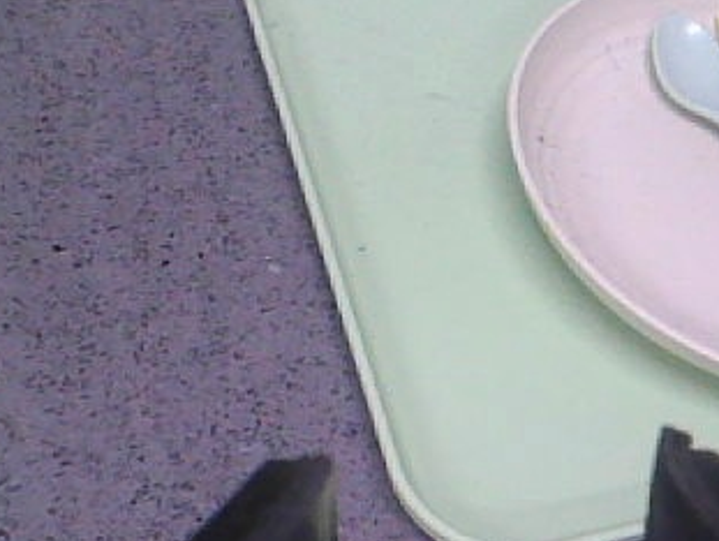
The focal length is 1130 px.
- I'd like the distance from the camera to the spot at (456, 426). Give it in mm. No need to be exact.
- Depth: 319 mm.
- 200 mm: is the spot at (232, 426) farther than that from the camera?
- yes
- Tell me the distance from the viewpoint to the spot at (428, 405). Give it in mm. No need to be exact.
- The camera is 323 mm from the spot at (428, 405).
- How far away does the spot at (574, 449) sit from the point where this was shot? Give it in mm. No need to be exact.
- Roughly 316 mm from the viewpoint.
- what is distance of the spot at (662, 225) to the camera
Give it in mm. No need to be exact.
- Approximately 371 mm.
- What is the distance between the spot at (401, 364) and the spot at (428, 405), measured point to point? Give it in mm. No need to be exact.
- About 16 mm, straight-line.
